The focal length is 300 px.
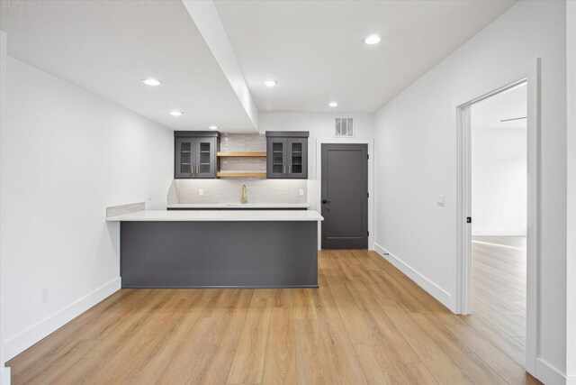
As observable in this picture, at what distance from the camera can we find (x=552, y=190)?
1.91 meters

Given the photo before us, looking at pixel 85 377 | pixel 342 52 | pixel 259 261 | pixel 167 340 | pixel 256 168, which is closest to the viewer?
pixel 85 377

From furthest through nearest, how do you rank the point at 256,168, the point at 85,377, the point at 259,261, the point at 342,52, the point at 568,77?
the point at 256,168
the point at 259,261
the point at 342,52
the point at 85,377
the point at 568,77

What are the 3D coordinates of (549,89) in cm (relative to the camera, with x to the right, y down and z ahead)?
(169, -66, 193)

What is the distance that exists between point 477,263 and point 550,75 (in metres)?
3.75

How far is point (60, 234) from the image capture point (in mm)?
2711

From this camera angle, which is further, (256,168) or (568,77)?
(256,168)

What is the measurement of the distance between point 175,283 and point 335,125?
13.0ft

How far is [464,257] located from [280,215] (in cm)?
200

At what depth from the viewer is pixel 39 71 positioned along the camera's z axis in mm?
2492

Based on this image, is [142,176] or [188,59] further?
[142,176]

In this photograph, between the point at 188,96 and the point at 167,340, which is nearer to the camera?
the point at 167,340

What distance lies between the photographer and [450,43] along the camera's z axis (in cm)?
289

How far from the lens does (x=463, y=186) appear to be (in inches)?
116

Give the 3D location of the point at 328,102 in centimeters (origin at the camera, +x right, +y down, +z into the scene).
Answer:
(67, -151, 501)

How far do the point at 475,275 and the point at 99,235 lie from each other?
487cm

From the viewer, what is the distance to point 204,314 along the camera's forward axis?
2949 millimetres

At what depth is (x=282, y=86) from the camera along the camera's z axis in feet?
13.6

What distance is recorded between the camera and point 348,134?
5.80m

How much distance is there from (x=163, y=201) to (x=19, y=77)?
294 cm

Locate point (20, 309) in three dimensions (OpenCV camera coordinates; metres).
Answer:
(-2.07, 0.90, 2.30)

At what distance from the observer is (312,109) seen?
217 inches

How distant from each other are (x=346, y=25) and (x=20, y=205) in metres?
2.99
